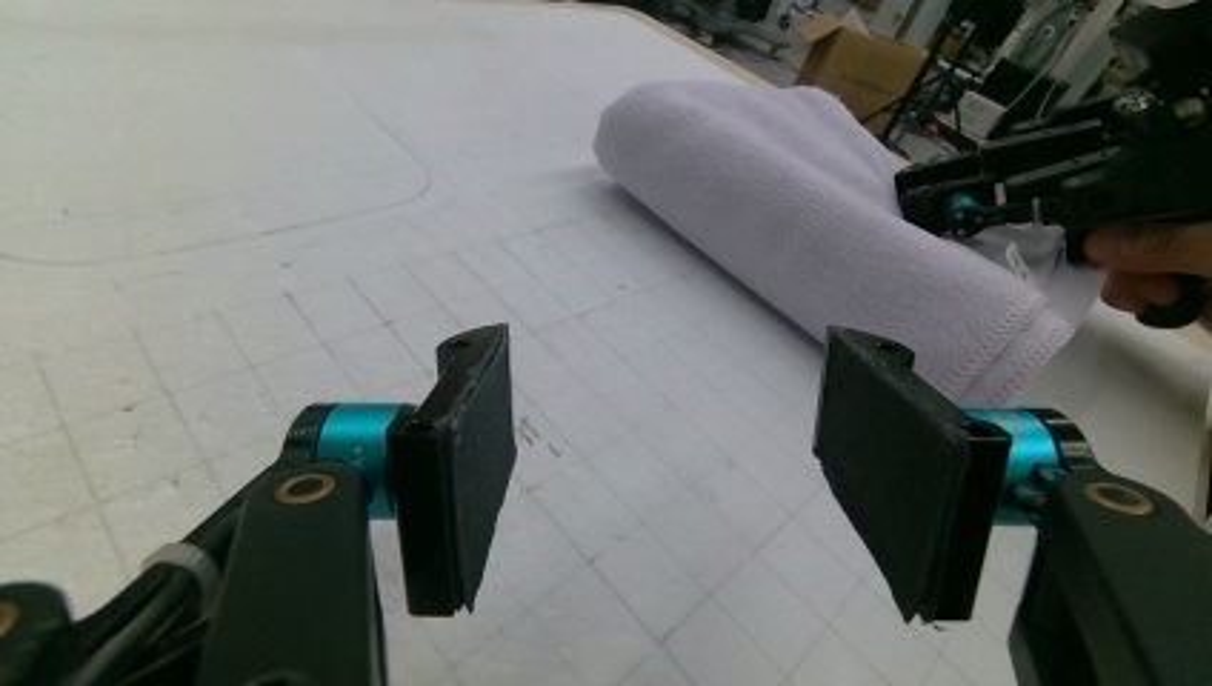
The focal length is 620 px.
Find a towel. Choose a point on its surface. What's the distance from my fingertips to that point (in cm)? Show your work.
Where the fingertips would meet: at (659, 384), depth ~ 11.4 cm
Towel: at (756, 164), depth ~ 23.9 cm
Forward = object depth - fingertip depth = 23.9 - 11.4 = 12.5 cm
Right of the fingertips ~ 4.8 cm
Down from the fingertips ~ -7.7 cm
Distance = sqrt(forward**2 + right**2 + down**2) = sqrt(12.5**2 + 4.8**2 + (-7.7)**2) = 15.4 cm
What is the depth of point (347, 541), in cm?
6.0
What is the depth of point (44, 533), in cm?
12.2
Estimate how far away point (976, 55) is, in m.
3.00
